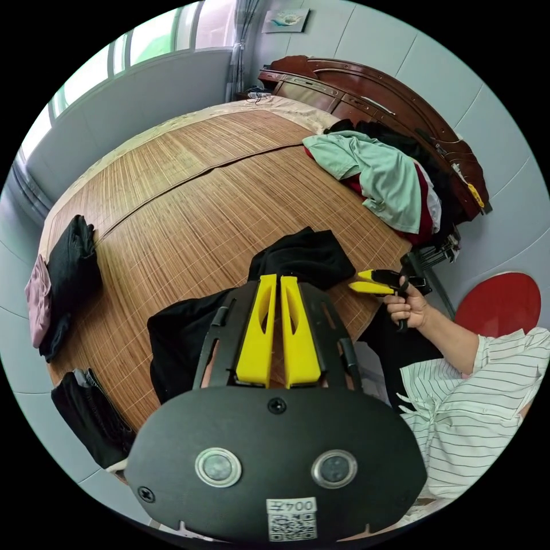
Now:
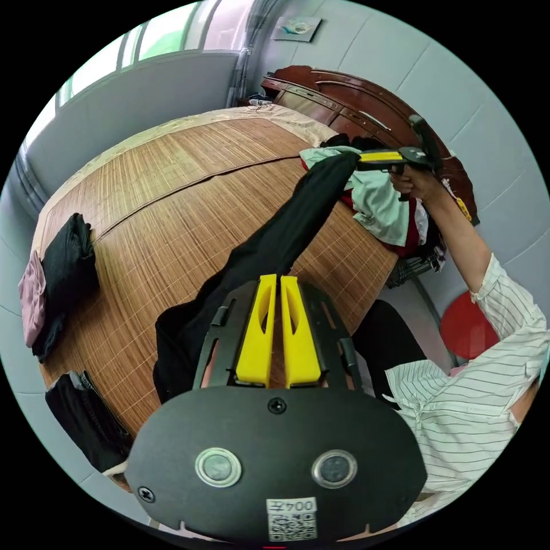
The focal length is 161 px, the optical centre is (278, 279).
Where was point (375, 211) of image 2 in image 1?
[385, 196]
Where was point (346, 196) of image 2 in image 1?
[354, 182]
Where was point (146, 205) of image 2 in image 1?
[146, 202]
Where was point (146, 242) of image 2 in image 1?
[147, 238]
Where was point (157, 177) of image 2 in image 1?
[157, 175]
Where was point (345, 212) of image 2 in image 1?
[353, 199]
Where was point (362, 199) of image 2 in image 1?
[371, 184]
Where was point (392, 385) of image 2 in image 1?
[406, 384]
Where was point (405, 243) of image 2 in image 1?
[419, 230]
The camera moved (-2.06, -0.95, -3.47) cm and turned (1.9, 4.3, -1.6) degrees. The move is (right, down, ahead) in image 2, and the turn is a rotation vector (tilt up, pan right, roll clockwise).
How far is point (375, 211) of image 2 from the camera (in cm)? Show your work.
In image 1: (385, 196)
Lens distortion: too large to triangulate
Depth by eye ≈ 61.6 cm
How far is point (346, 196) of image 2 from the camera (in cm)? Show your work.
In image 1: (354, 182)
Lens distortion: too large to triangulate
Depth by eye ≈ 70.5 cm
